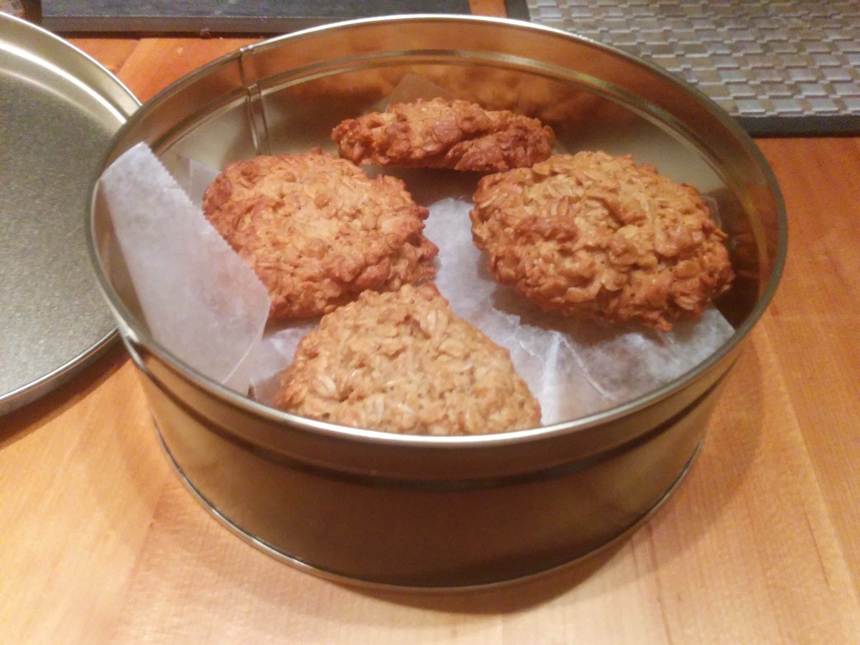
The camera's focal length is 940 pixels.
How long do you think the oatmeal cookie at (x=602, y=240) is?
Approximately 8.3 centimeters
How far into the scene is the golden brown cookie at (x=405, y=371), counting from the camera?
Approximately 26.3 centimeters
